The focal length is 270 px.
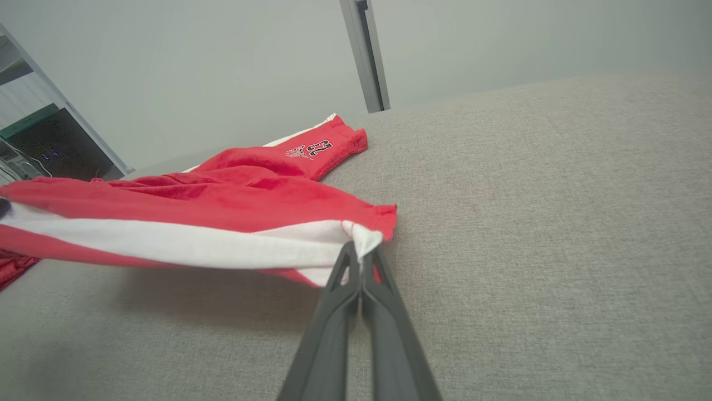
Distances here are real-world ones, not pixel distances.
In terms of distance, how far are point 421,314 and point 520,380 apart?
6.0 cm

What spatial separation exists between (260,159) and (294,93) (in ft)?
1.744

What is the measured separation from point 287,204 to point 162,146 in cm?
99.5

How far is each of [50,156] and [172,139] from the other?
1.377 metres

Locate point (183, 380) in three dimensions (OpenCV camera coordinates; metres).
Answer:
(-0.124, 0.113, 0.192)

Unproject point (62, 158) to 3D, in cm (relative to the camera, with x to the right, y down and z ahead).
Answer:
(-181.9, -39.4, 162.1)

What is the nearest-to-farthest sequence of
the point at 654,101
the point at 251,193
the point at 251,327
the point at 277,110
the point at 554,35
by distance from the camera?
the point at 251,327 → the point at 251,193 → the point at 654,101 → the point at 554,35 → the point at 277,110

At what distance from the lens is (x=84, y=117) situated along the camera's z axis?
35.94 inches

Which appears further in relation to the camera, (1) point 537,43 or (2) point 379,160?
(1) point 537,43

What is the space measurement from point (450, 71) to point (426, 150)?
48.6 centimetres

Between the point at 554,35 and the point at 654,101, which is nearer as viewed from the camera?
the point at 654,101

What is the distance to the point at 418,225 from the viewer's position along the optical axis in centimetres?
22.1

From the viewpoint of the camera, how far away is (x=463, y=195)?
23.2 centimetres

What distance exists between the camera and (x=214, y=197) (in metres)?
0.252

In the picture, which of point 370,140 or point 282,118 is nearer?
point 370,140

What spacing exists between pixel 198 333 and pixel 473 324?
0.201 meters

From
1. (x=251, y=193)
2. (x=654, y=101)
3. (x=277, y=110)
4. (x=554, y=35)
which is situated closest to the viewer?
(x=251, y=193)

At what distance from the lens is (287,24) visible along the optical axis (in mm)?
647

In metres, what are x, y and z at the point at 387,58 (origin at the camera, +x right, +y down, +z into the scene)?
(0.078, -0.399, 0.665)

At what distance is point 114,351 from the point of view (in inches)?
8.90

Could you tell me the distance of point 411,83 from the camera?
0.693m

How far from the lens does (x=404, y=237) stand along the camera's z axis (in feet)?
0.710

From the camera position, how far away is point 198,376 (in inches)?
7.49
